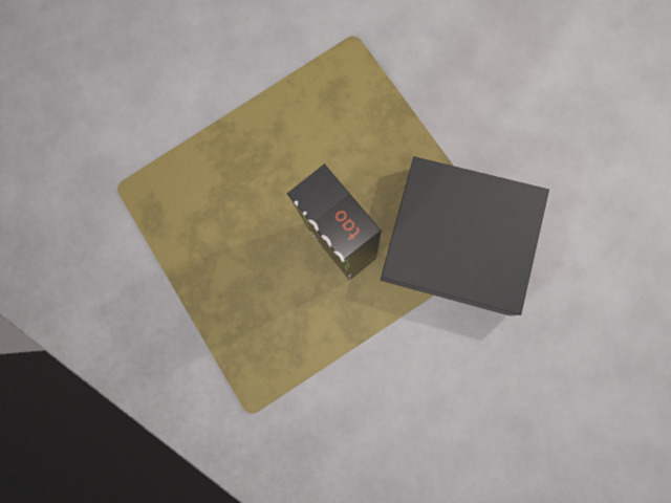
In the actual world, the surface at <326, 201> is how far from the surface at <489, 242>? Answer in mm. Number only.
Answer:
167
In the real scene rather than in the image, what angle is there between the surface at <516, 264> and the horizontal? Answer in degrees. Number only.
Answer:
0
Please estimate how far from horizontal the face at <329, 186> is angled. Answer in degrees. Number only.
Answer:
0
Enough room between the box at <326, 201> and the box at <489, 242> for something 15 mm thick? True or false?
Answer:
false
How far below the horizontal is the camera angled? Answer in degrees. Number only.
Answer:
80
